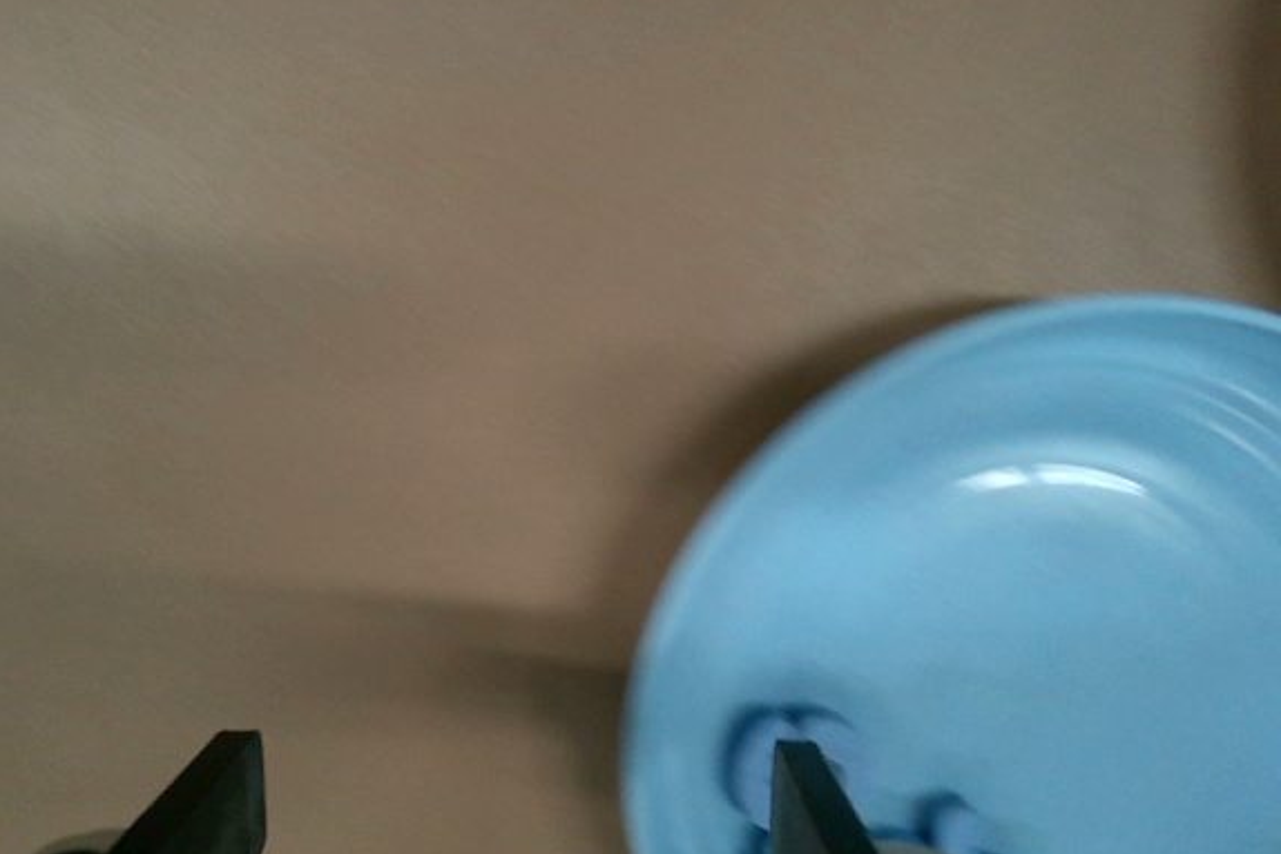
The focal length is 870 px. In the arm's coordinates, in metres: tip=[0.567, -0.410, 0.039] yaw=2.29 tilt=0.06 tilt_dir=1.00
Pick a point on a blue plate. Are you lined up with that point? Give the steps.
Blue plate: pixel (996, 565)
Going straight down, the gripper lands at: (528, 681)
Error right in the image ≈ 0.111 m
Error up in the image ≈ 0.028 m
Image right, in the arm's axes = (cos(yaw), sin(yaw)) = (cos(2.29), sin(2.29)) = (-0.659, 0.752)
Image up, in the arm's axes = (-sin(yaw), cos(yaw)) = (-0.752, -0.659)
Move = error right × image right + error up × image up = 0.111 × (-0.659, 0.752) + 0.028 × (-0.752, -0.659) = (-0.094, 0.065) m
New position = tip + move = (0.567, -0.410) + (-0.094, 0.065) = (0.473, -0.345) m
Length of the move = √((-0.094)² + 0.065²) = 0.114 m
Lined up (within 0.02 m)? 0.114 ≥ 0.02, so no
